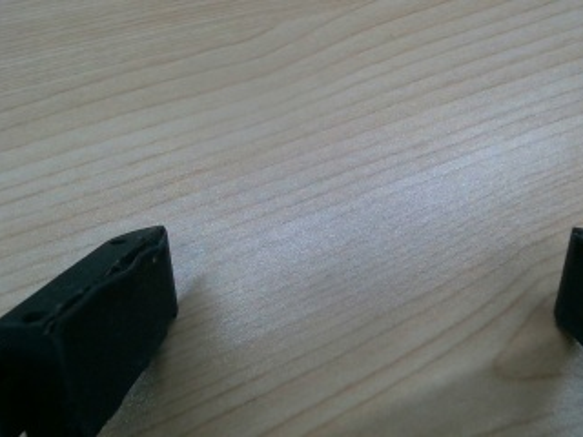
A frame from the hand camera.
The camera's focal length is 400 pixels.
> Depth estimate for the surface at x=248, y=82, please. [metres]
0.132 meters
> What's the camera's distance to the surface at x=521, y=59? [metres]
0.129 meters
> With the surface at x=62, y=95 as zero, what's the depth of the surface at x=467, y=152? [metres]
-0.021 meters
